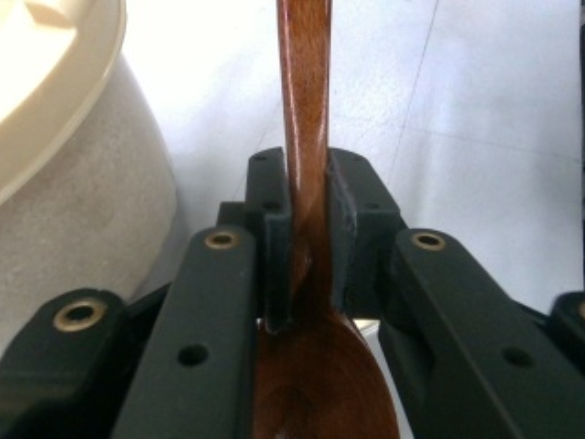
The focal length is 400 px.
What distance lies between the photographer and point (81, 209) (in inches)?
5.83

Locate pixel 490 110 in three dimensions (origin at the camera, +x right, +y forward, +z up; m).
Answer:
(0.136, 0.278, 0.075)

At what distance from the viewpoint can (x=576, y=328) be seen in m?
0.06

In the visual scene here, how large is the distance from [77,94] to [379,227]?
9.8 centimetres

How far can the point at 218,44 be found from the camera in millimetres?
340

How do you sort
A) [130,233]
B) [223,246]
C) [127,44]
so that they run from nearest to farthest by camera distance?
[223,246]
[130,233]
[127,44]

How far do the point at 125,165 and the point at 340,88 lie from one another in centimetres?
18.8

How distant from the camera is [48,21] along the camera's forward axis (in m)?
0.11

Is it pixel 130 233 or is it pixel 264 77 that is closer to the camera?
pixel 130 233

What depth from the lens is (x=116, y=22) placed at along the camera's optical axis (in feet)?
0.44

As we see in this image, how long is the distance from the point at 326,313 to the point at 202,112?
0.24 meters

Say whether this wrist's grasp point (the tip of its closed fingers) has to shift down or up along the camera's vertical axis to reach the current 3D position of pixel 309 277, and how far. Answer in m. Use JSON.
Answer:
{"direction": "down", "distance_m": 0.019}

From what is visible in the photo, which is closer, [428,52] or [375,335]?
[375,335]

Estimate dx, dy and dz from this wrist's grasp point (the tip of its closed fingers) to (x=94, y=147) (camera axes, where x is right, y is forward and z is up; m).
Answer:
(-0.074, 0.037, 0.022)

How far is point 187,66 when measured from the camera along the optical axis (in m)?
0.33

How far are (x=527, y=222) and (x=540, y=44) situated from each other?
16.4cm

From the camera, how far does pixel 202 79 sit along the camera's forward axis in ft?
1.05

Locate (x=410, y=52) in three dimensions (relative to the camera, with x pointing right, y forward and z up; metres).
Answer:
(0.092, 0.315, 0.132)

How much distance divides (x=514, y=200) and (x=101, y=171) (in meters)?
0.23

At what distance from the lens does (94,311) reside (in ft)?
0.21

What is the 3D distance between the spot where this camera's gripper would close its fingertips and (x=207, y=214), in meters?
0.15

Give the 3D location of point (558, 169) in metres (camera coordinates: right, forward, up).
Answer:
(0.163, 0.249, 0.031)

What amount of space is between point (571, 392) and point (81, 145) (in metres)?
0.15

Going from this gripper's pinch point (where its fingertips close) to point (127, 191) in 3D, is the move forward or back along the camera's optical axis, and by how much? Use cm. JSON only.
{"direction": "forward", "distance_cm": 6.3}

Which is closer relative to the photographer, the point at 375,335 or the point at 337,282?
the point at 337,282

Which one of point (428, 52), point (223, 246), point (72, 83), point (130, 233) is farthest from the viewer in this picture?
point (428, 52)

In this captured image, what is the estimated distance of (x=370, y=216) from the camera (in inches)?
3.28
